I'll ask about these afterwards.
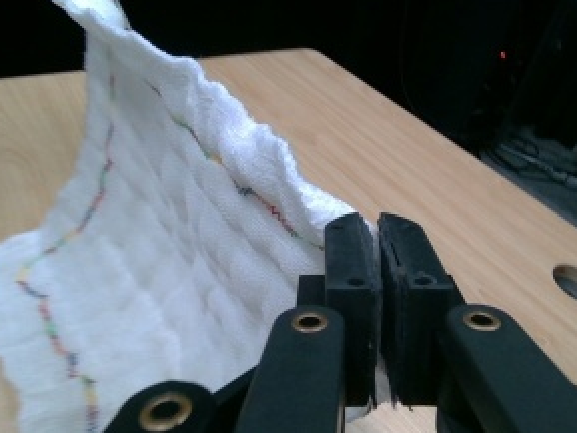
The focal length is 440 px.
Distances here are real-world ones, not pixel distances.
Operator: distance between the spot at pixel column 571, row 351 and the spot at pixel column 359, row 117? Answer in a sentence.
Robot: A string stretched from the spot at pixel column 571, row 351 to the spot at pixel column 359, row 117 would measure 14.8 inches.
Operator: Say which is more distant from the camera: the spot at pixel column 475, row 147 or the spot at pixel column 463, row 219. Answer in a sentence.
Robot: When the spot at pixel column 475, row 147 and the spot at pixel column 463, row 219 are compared by camera distance, the farther is the spot at pixel column 475, row 147.
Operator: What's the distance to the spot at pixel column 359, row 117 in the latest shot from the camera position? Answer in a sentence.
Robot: The distance between the lens and the spot at pixel column 359, row 117 in the latest shot is 23.0 inches.
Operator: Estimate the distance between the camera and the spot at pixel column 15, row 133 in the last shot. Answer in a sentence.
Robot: The spot at pixel column 15, row 133 in the last shot appears at a camera distance of 18.0 inches.
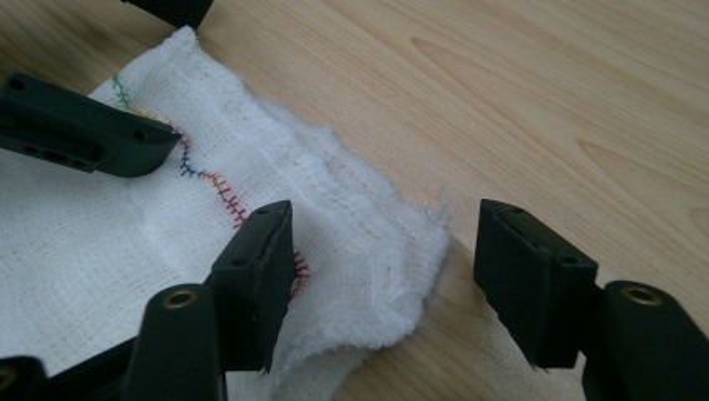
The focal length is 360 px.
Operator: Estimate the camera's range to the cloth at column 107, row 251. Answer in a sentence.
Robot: The cloth at column 107, row 251 lies at roughly 3.6 inches from the camera.
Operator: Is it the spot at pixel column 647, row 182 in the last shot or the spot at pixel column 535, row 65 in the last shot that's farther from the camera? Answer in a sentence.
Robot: Ranking the spot at pixel column 647, row 182 in the last shot and the spot at pixel column 535, row 65 in the last shot by depth, the farther comes out as the spot at pixel column 535, row 65 in the last shot.
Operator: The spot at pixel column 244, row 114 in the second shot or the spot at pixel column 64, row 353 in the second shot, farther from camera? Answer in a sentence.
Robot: Looking at the spot at pixel column 244, row 114 in the second shot and the spot at pixel column 64, row 353 in the second shot, the one further back is the spot at pixel column 244, row 114 in the second shot.
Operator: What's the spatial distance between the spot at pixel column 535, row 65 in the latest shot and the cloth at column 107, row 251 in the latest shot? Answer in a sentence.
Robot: Taking depth into account, the spot at pixel column 535, row 65 in the latest shot and the cloth at column 107, row 251 in the latest shot are 6.3 inches apart.
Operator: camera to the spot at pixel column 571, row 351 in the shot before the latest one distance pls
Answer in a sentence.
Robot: Relative to the camera, the spot at pixel column 571, row 351 in the shot before the latest one sits at a depth of 13.1 inches.
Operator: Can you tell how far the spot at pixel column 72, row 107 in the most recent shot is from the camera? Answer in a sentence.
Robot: The image puts the spot at pixel column 72, row 107 in the most recent shot at a depth of 3.8 inches.
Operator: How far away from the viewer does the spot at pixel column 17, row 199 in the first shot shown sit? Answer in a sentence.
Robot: The camera sees the spot at pixel column 17, row 199 in the first shot shown at a depth of 15.3 inches.
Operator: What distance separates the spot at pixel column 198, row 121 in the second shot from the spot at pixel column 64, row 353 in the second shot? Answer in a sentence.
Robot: Taking depth into account, the spot at pixel column 198, row 121 in the second shot and the spot at pixel column 64, row 353 in the second shot are 2.6 inches apart.
